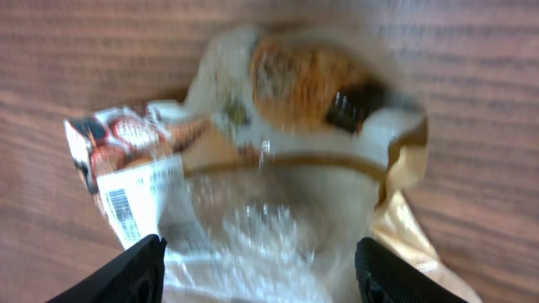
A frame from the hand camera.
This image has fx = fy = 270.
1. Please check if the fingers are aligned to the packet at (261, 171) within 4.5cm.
Yep
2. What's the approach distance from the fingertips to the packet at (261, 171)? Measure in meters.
0.024m
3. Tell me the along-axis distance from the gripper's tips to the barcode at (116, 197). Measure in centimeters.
2.5cm
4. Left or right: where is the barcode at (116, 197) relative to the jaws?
Left
